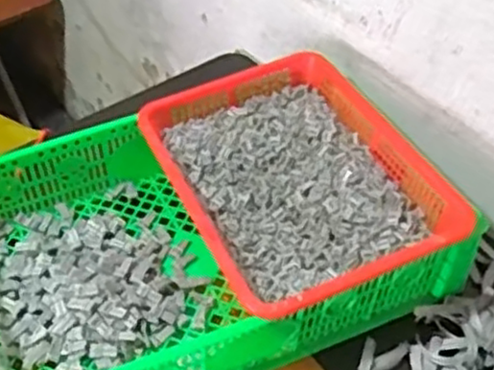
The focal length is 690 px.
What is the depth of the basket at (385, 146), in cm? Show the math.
Opposite edges: (227, 284), (454, 186)
Real size ≈ 25.7 cm
Apparent size = √((454 - 227)² + (284 - 186)²) = 247 px
Distance = focal length · real size / apparent size = 690 · 25.7 / 247 = 71.8 cm
